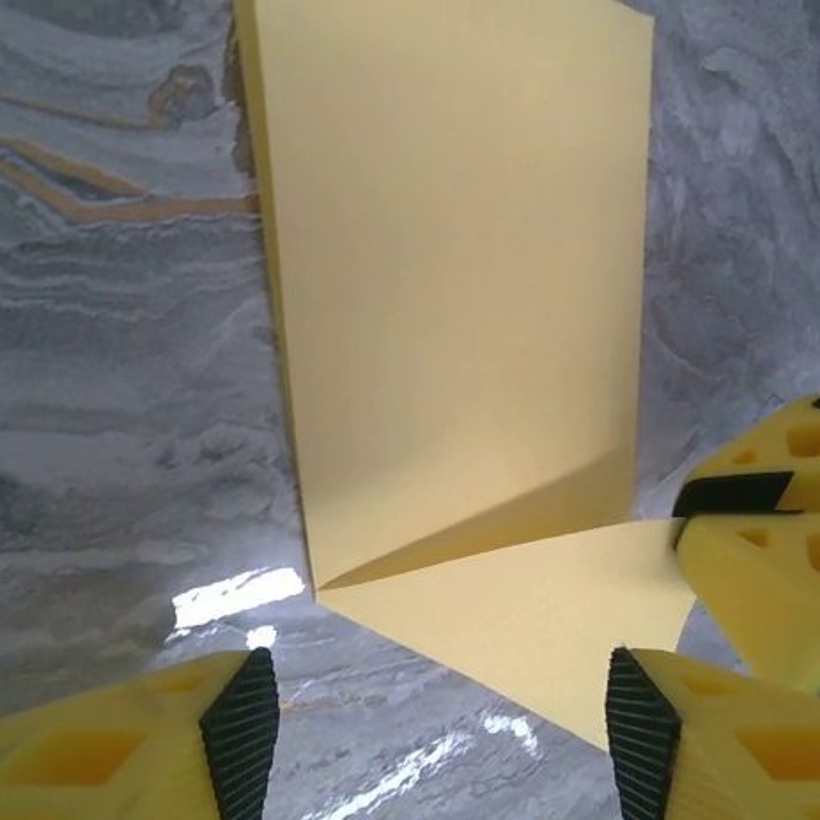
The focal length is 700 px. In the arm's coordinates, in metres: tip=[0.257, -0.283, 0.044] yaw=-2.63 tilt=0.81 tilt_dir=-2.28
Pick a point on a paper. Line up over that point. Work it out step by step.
Paper: at (452, 146)
Spot straight below the gripper: (304, 609)
Error right in the picture ≈ 0.032 m
Error up in the picture ≈ 0.076 m
Picture right, in the arm's axes = (cos(yaw), sin(yaw)) = (cos(-2.63), sin(-2.63)) = (-0.872, -0.490)
Picture up, in the arm's axes = (-sin(yaw), cos(yaw)) = (0.490, -0.872)
Move = error right × picture right + error up × picture up = 0.032 × (-0.872, -0.490) + 0.076 × (0.490, -0.872) = (0.009, -0.082) m
Target = tip + move = (0.257, -0.283) + (0.009, -0.082) = (0.266, -0.365) m
Length of the move = √(0.009² + (-0.082)²) = 0.082 m
Already lined up (within 0.02 m)? 0.082 ≥ 0.02, so no
